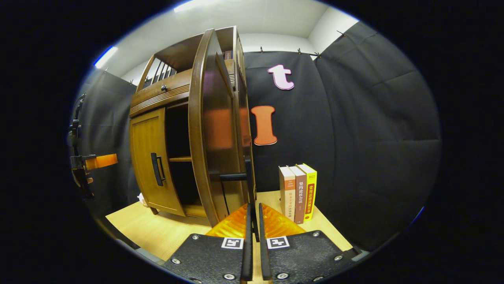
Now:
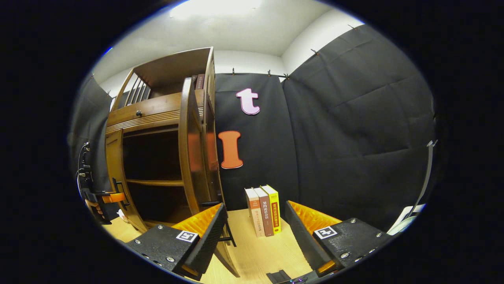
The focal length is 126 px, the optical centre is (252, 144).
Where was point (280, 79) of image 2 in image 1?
[312, 57]
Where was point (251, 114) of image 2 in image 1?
[285, 89]
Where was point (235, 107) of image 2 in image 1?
[267, 82]
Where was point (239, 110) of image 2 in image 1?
[271, 85]
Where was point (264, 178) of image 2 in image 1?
[299, 157]
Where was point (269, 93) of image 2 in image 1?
[302, 70]
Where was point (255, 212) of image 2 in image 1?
[288, 194]
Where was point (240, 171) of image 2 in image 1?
[274, 148]
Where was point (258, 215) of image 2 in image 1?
[292, 199]
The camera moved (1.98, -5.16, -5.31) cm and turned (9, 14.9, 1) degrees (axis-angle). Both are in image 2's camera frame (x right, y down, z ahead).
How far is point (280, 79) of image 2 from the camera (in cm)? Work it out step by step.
Same point in image 1: (312, 57)
Lens distortion: too large to triangulate
Depth by eye ~ 127.2 cm
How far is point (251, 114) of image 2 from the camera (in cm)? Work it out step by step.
Same point in image 1: (285, 89)
Lens distortion: too large to triangulate
Depth by eye ~ 106.1 cm
